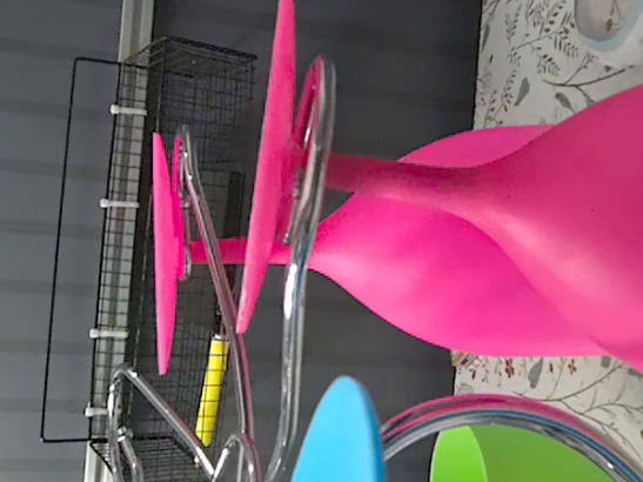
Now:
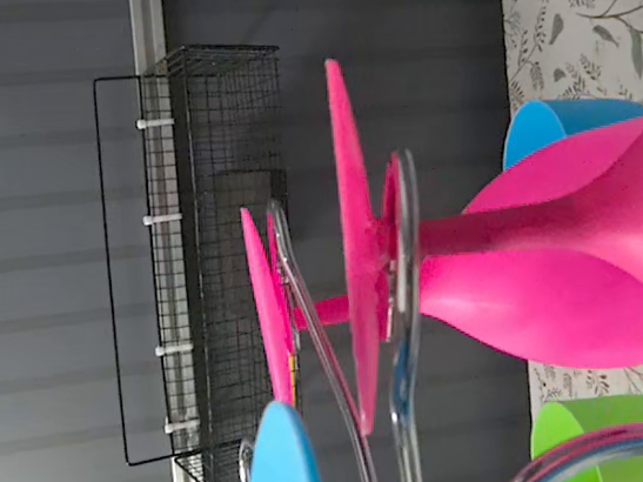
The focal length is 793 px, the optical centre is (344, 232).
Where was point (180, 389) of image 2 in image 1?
[107, 375]
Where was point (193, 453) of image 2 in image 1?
[109, 440]
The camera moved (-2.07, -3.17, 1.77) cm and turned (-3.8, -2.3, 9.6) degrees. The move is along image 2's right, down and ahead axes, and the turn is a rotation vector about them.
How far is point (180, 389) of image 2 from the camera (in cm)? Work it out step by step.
Same point in image 1: (107, 375)
Lens distortion: small, but non-square pixels can throw off triangulation
Depth by eye ≈ 80.5 cm
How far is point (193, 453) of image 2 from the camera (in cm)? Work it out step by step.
Same point in image 1: (109, 440)
Lens distortion: small, but non-square pixels can throw off triangulation
Depth by eye ≈ 79.9 cm
